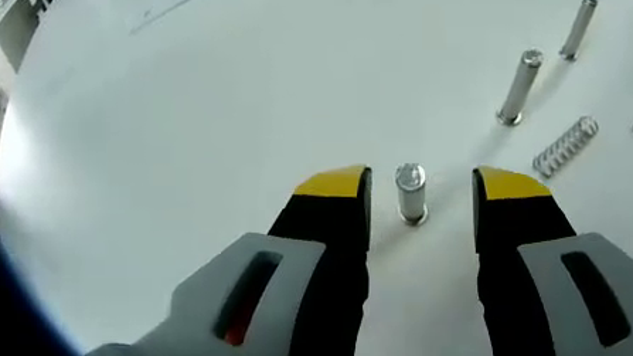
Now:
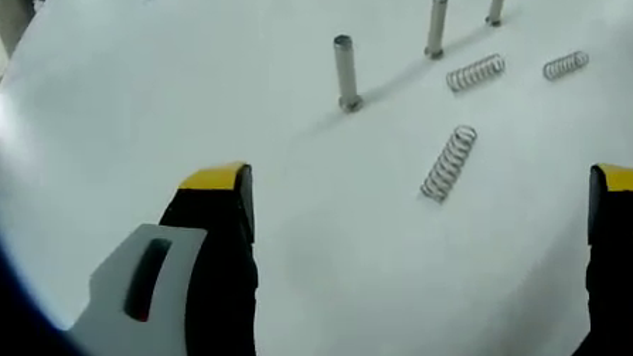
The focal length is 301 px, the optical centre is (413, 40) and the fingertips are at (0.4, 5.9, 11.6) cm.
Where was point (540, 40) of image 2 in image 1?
[624, 83]
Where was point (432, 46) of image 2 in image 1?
[509, 109]
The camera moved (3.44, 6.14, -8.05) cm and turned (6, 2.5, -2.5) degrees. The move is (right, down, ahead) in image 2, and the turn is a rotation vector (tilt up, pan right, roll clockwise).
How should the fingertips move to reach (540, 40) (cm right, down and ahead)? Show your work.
Match in image 1: (624, 83)
Lens distortion: too large to triangulate
Depth ≈ 29.7 cm
Right of the camera ≈ 13.3 cm
Down from the camera ≈ 0.0 cm
From the fingertips = (right, down, depth) − fingertips = (13.3, 0.0, 29.7) − (0.4, 5.9, 11.6) = (12.9, -5.9, 18.1) cm
Between the fingers? no
